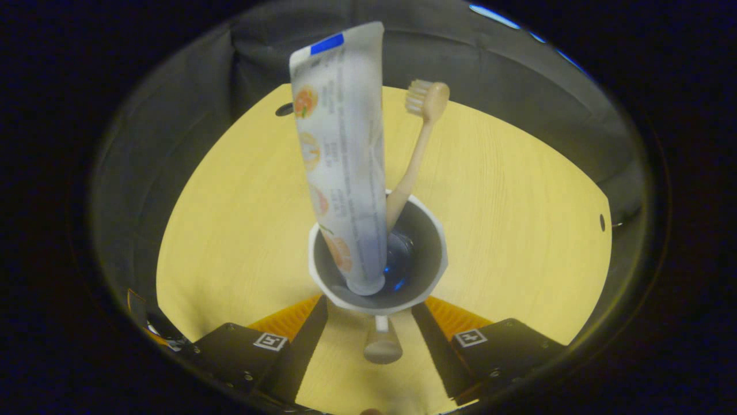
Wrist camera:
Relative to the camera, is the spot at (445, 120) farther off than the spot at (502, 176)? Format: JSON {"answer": true}
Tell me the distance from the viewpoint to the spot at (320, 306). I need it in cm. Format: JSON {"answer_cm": 13.8}
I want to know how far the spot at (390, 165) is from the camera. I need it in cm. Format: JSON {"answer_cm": 26.2}
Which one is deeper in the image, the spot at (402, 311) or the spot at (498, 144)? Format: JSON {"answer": "spot at (498, 144)"}
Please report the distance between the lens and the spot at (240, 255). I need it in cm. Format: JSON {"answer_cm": 21.6}
